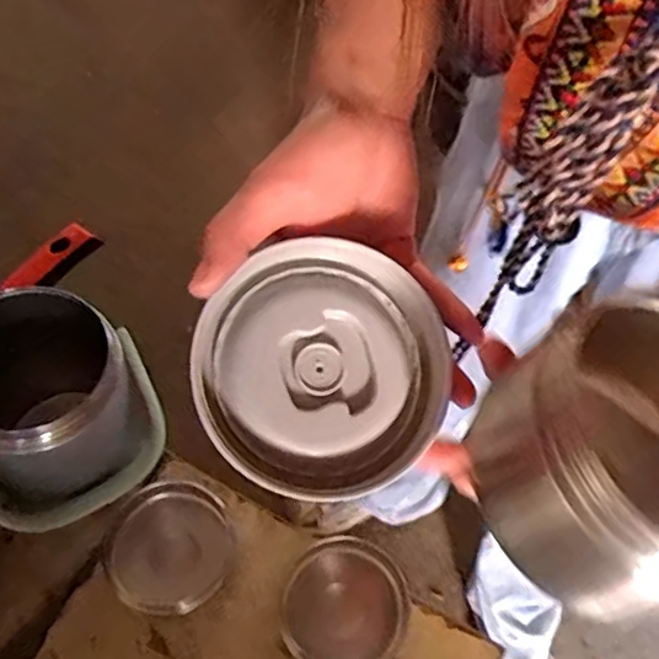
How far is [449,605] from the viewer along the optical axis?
3.471ft

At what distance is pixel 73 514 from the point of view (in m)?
0.541

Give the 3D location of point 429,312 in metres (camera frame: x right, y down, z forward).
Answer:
(0.045, -0.007, 0.306)

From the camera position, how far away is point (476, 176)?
589mm

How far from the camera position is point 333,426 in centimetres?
29.3

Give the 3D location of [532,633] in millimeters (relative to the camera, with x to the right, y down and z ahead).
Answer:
(293, 438, 986)

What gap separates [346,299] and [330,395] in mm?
43

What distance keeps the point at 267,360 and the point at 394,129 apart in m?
0.125

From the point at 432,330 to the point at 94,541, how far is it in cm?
44.3

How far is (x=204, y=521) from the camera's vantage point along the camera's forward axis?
24.23 inches

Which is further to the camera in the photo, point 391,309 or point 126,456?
point 126,456

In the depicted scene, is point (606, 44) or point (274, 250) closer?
point (606, 44)

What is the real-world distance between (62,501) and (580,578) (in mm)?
431

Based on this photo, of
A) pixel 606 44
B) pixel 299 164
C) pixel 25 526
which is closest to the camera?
pixel 606 44

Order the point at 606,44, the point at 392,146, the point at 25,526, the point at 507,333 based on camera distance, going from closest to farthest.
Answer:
the point at 606,44
the point at 392,146
the point at 25,526
the point at 507,333

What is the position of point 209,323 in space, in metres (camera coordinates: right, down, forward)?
(-0.051, -0.002, 0.294)

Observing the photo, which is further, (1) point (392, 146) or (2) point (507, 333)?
(2) point (507, 333)

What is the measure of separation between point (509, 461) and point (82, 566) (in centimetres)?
47.3

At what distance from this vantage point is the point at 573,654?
108.4 centimetres

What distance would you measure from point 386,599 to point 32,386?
14.15 inches

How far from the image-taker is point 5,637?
0.556 metres

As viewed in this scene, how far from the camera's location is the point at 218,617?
1.911 feet

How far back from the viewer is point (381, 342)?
1.003 feet
